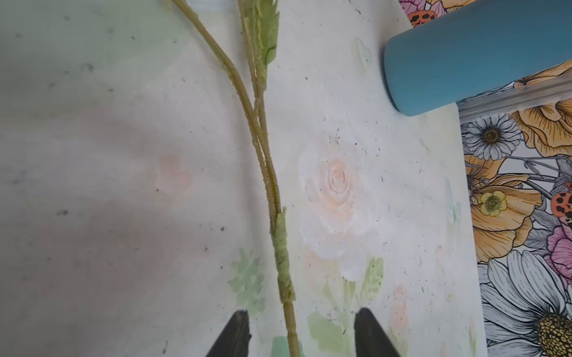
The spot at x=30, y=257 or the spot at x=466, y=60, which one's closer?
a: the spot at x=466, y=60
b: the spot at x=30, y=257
b
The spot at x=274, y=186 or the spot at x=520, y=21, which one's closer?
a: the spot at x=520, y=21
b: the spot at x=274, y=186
b
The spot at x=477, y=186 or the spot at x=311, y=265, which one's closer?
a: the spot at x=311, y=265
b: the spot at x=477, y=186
a
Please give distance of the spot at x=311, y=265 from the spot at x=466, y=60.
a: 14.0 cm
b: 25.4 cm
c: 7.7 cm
b
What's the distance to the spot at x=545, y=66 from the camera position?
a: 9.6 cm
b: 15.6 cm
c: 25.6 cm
c
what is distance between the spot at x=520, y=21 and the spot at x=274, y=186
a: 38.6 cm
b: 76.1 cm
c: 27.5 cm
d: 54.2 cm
c
